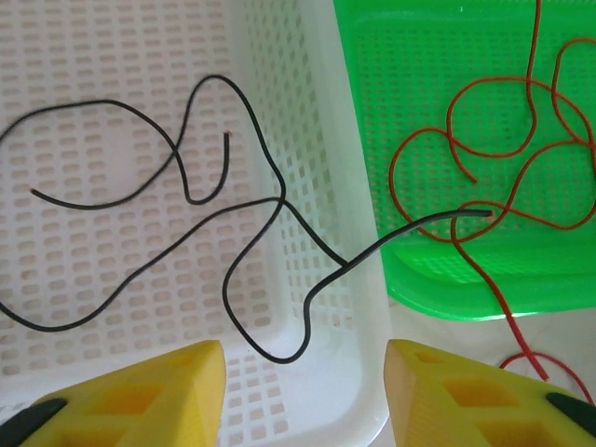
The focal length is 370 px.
> distance camera the white basket at (93, 74)
In inches, please. Don't guess: give None if it isn't shown.
9.9 inches
> How far does the spot at (254, 254) lie from the point of view of this shot? In inches, please.
10.0 inches
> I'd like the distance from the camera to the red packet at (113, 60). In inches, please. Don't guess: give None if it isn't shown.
None
> Given the spot at (514, 258) and the green basket at (429, 56), return the one farther from the camera. Don't guess: give None if it isn't shown.
The green basket at (429, 56)
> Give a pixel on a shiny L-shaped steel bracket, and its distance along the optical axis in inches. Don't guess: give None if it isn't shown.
None
> Please determine whether the spot at (575, 136) is closer to the camera than the spot at (289, 359).
No
